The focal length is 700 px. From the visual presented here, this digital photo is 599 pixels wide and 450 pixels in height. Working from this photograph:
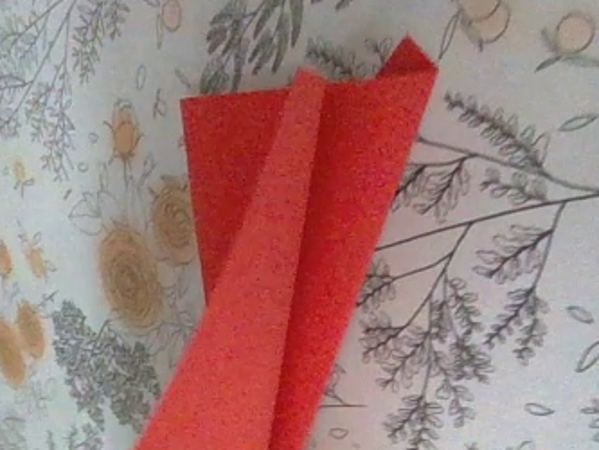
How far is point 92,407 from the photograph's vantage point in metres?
0.303

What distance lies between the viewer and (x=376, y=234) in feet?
0.563

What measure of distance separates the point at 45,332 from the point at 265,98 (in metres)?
0.196

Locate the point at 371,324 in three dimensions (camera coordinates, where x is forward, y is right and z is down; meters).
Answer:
(0.183, 0.018, 0.026)

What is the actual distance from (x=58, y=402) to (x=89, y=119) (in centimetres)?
15.0

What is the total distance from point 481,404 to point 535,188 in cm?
5.1

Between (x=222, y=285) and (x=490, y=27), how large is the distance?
0.076 m

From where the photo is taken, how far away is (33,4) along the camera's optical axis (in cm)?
26.7

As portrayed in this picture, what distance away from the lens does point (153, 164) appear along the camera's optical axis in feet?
0.768

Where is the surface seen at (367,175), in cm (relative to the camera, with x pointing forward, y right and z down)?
(16.7, 1.5, -1.1)

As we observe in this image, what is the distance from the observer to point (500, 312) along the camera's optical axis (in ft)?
0.517

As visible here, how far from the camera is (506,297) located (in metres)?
0.156

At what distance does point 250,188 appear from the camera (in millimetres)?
193

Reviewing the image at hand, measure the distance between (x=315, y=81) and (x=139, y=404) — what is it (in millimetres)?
164

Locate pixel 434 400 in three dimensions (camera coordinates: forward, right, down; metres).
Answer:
(0.174, 0.032, 0.043)

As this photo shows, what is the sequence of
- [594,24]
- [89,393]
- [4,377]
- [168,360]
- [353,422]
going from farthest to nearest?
1. [4,377]
2. [89,393]
3. [168,360]
4. [353,422]
5. [594,24]

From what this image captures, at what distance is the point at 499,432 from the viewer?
163mm

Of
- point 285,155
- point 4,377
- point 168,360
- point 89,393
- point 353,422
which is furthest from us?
point 4,377

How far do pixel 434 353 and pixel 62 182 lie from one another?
0.175 m

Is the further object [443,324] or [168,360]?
[168,360]

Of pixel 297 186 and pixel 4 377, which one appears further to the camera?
pixel 4 377

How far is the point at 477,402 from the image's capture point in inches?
6.52

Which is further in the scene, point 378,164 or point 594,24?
point 378,164
